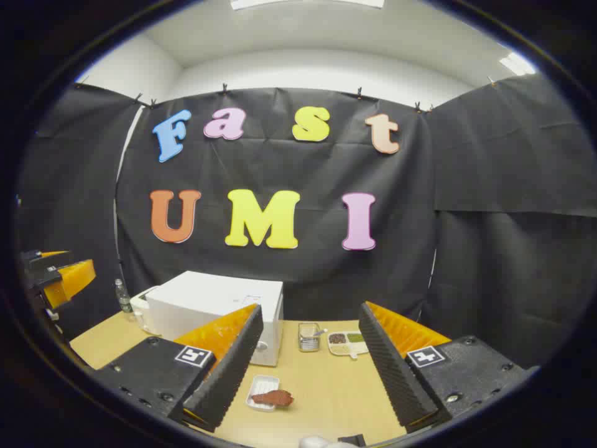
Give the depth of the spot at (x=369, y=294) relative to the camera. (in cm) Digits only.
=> 93.9
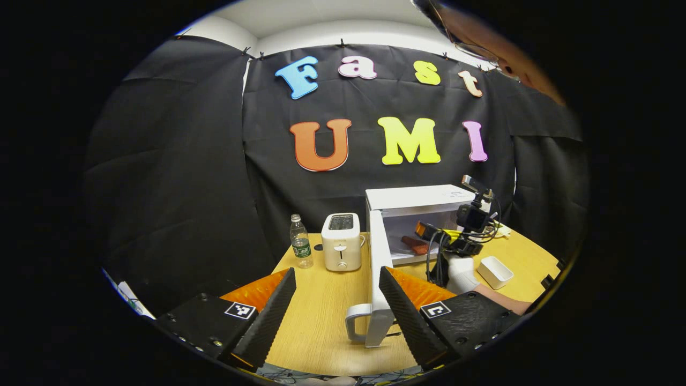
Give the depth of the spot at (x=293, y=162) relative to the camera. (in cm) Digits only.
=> 80.4
